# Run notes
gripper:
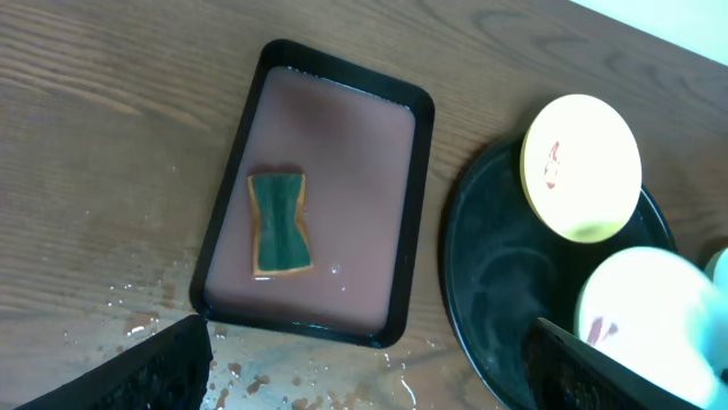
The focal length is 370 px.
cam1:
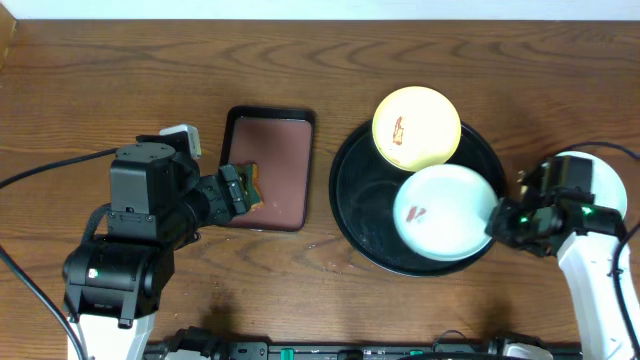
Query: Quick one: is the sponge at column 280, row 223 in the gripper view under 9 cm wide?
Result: Yes
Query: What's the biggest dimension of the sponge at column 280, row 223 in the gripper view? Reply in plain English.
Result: It comes to about 9.0 cm.
